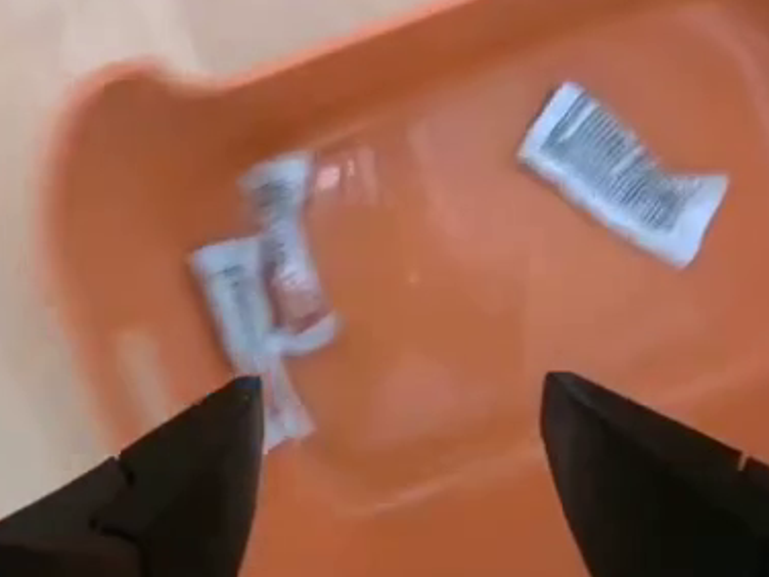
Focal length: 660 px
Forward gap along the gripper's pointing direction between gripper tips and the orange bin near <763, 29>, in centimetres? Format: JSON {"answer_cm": 10.2}
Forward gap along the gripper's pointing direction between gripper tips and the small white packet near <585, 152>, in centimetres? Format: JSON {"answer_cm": 9.7}
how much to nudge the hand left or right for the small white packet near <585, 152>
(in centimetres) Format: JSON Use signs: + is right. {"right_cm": 6.2}
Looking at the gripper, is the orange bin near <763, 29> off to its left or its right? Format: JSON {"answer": "right"}
